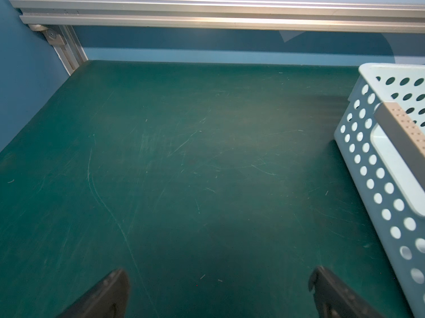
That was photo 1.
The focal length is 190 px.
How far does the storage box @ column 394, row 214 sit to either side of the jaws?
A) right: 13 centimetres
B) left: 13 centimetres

A)

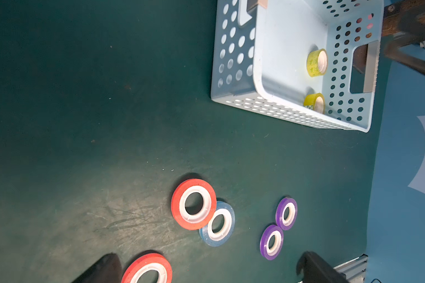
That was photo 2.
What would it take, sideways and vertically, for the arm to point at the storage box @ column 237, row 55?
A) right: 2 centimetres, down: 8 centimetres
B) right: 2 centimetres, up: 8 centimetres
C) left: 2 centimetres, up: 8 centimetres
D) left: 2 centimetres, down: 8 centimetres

B)

